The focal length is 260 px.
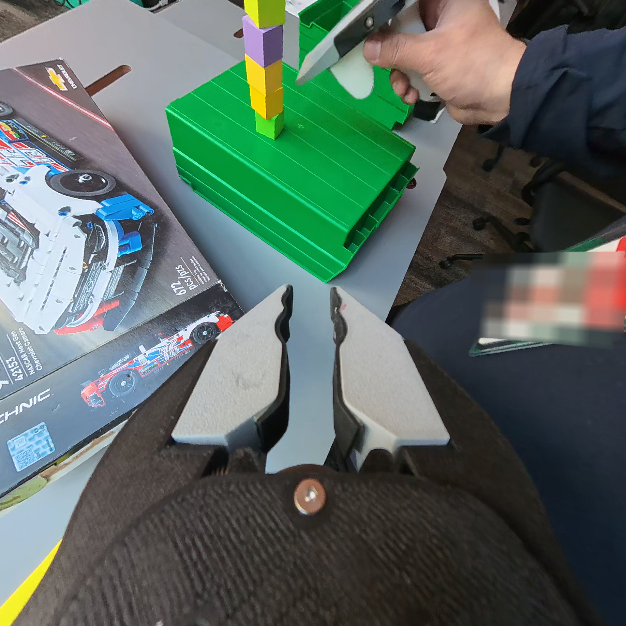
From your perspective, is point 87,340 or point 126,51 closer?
point 87,340

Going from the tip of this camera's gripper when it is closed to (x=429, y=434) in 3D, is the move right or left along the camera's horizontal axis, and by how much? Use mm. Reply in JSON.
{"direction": "right", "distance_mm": 29}

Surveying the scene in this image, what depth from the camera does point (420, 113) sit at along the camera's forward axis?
0.29 metres

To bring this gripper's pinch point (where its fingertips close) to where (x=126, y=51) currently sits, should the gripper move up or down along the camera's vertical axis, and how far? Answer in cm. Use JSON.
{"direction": "up", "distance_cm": 45.5}

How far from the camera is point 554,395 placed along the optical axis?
150mm

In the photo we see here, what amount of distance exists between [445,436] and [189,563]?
0.06 m

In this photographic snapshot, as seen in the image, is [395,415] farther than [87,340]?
No

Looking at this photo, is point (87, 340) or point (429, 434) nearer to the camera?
point (429, 434)

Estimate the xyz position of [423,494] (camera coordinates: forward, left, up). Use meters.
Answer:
(0.050, -0.021, -0.035)

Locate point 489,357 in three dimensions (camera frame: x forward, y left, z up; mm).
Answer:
(195, -131, -33)

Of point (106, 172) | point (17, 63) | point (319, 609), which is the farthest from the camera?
point (17, 63)

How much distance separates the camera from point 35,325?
0.777ft

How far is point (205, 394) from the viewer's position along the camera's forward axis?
0.07 meters

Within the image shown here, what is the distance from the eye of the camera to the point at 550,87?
19.9 cm

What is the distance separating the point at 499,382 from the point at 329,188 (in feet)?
0.84

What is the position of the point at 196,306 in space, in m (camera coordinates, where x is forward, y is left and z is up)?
(0.267, 0.118, 0.007)

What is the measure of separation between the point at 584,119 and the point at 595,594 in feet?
0.98

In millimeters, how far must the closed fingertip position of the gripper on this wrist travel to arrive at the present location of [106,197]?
292

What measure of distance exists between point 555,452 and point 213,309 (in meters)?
0.28

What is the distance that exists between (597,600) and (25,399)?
37.8 cm

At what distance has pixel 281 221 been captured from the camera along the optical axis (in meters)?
0.34

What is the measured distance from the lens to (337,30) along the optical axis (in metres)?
0.24

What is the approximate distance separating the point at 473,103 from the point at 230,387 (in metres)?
0.31

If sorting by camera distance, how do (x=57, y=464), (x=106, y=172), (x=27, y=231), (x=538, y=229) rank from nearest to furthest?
1. (x=57, y=464)
2. (x=27, y=231)
3. (x=106, y=172)
4. (x=538, y=229)

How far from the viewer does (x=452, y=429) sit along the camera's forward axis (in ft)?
0.22

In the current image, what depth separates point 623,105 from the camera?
19.1 cm

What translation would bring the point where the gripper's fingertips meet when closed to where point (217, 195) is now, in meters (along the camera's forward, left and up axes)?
(0.220, 0.135, 0.152)
